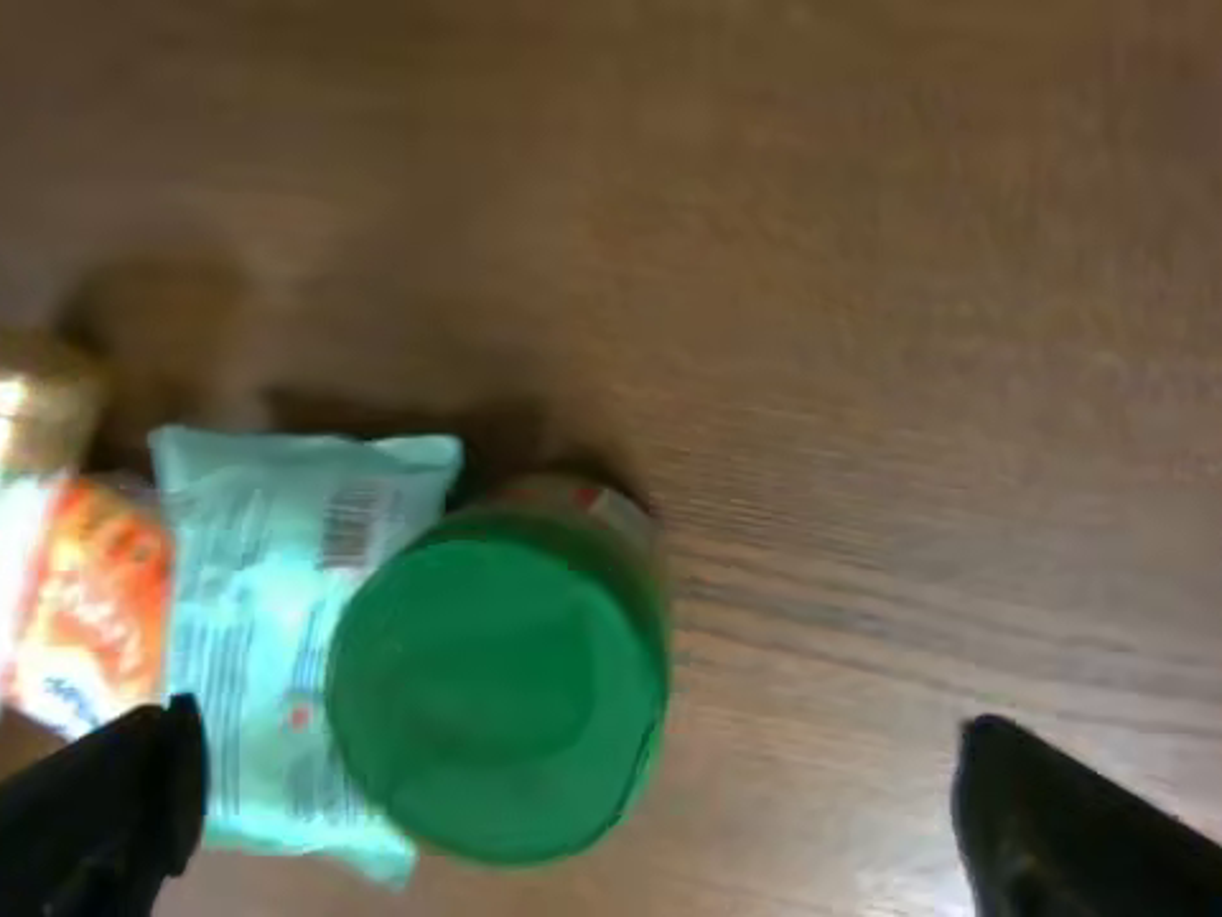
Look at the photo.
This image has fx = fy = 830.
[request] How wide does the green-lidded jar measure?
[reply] 2.5in
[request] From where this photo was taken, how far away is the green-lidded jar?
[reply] 6.1in
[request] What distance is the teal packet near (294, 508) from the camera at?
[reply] 8.3in
